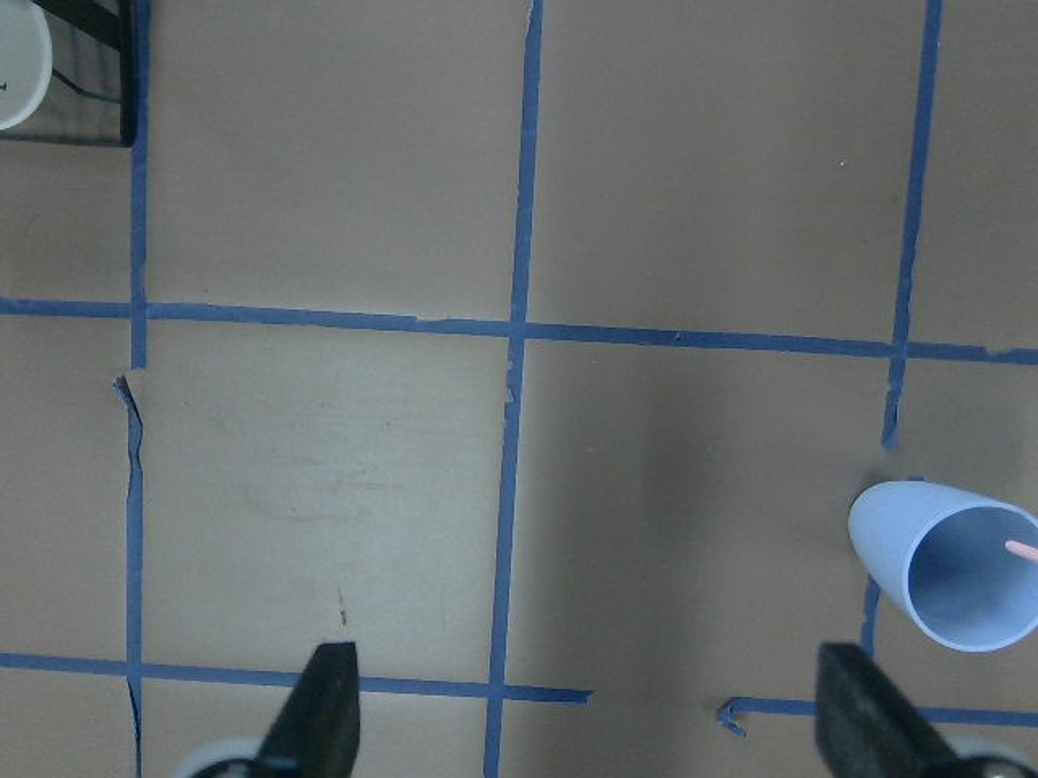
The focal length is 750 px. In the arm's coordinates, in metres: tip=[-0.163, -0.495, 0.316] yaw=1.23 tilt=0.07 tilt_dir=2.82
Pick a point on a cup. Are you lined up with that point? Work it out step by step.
Cup: pixel (990, 592)
Spot straight below the gripper: (548, 459)
Offset right in the picture ~ 0.246 m
Offset up in the picture ~ -0.071 m
Picture right, in the arm's axes = (cos(yaw), sin(yaw)) = (cos(1.23), sin(1.23)) = (0.334, 0.942)
Picture up, in the arm's axes = (-sin(yaw), cos(yaw)) = (-0.942, 0.334)
Move = offset right * picture right + offset up * picture up = 0.246 * (0.334, 0.942) + (-0.071) * (-0.942, 0.334) = (0.149, 0.208) m
Goal = tip + move = (-0.163, -0.495) + (0.149, 0.208) = (-0.014, -0.287) m
Length of the move = sqrt(0.149**2 + 0.208**2) = 0.256 m
Lined up (within 0.02 m)? 0.256 >= 0.02, so no
